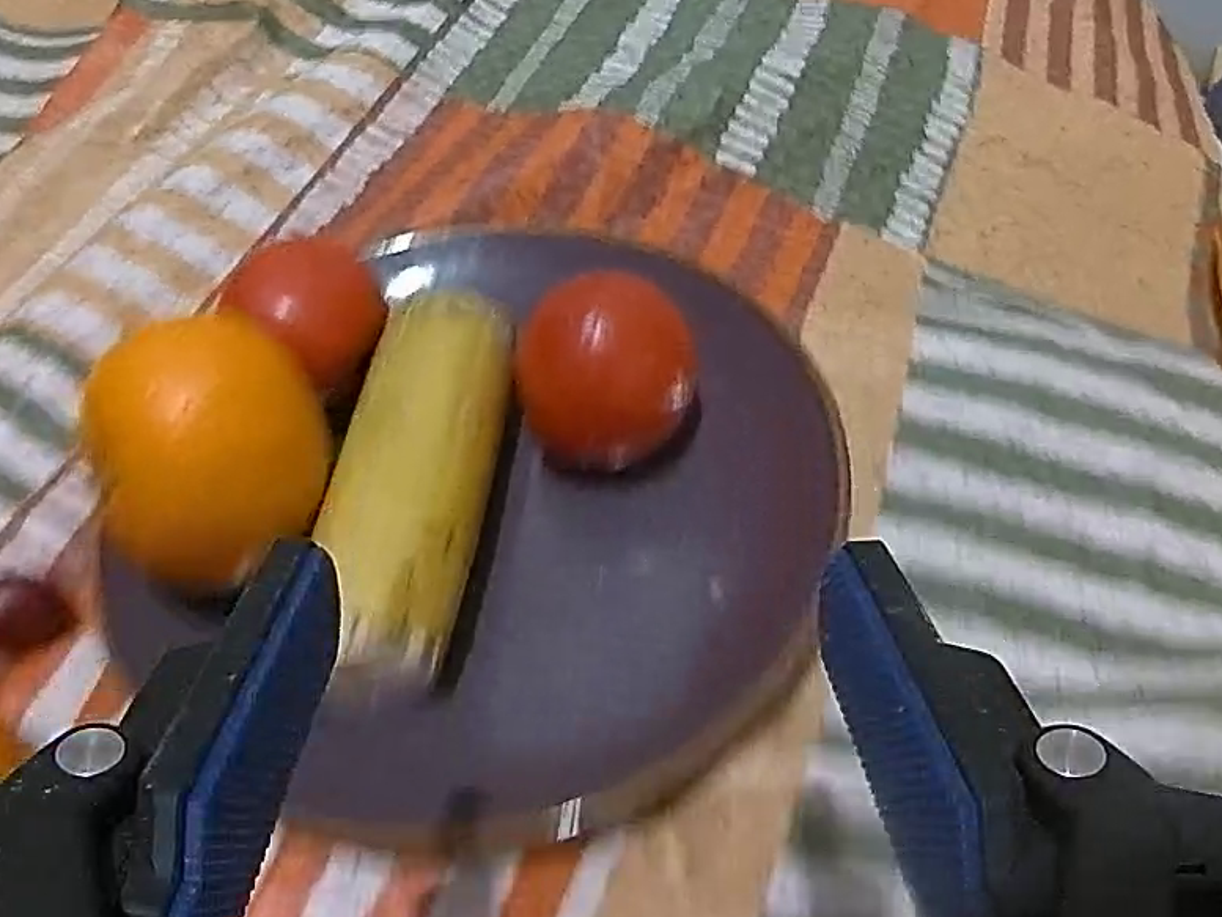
In this image, would the yellow corn cob be right or left of the dark purple plate seen at (695, 622)?
[A] left
[B] right
=> A
Toward the yellow corn cob, does the dark purple plate seen at (695, 622) need to move up or down in the image?
[A] up
[B] down
=> A
Is the 2 cm opening of the gripper too small for the yellow corn cob?
[A] Yes
[B] No
=> A
